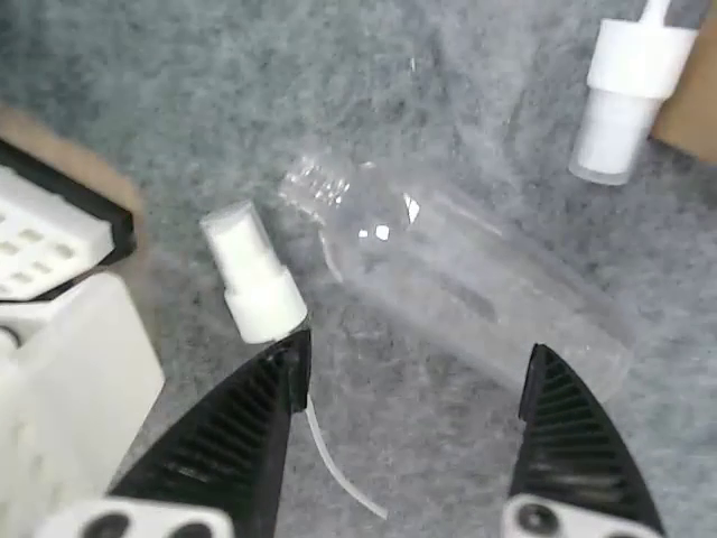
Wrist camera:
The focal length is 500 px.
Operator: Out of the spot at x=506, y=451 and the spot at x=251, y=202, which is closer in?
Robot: The spot at x=251, y=202
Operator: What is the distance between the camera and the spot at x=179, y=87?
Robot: About 15.6 cm
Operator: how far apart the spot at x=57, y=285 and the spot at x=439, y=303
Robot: About 12.5 cm
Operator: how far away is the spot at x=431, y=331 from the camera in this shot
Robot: About 19.0 cm
